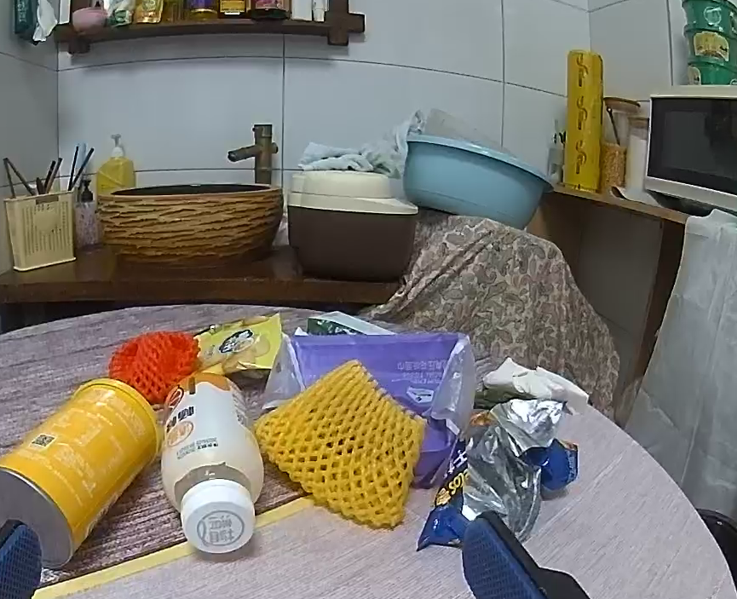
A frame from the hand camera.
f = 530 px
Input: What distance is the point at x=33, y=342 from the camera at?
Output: 0.513 m
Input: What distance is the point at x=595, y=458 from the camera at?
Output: 0.409 m
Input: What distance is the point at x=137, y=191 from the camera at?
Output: 1.084 m
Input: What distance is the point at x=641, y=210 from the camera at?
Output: 0.971 m
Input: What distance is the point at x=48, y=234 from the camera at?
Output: 0.938 m
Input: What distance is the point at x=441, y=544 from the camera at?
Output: 0.293 m
